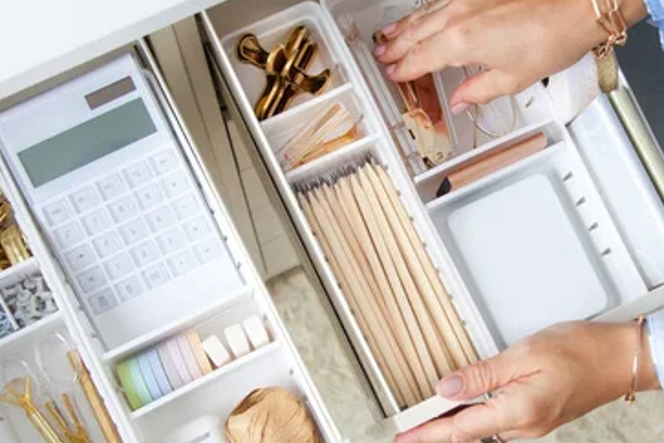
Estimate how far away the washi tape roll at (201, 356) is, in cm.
73.0
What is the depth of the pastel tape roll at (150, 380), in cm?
72.1
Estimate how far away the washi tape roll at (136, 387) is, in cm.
72.0
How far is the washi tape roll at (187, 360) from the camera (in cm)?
73.0
